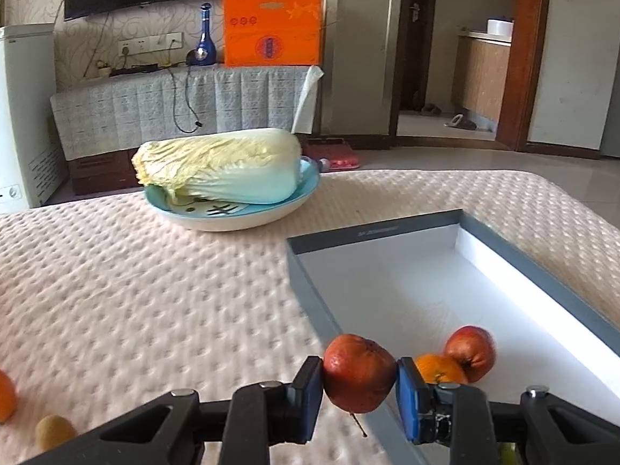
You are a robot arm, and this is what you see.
Q: Measure the width of the red fruit at (x=359, y=373) from the image. I need it in mm. No need to be exact. Leave out the unit.
A: 27
Q: what is distance of the red fruit at (x=359, y=373) to the camera
I need it in mm. No need to be exact. Leave out the unit.
A: 137
Q: How far from the round orange at (x=437, y=368) is the red fruit at (x=359, y=373) in mm? No need to be exact. Leave out the unit.
A: 90
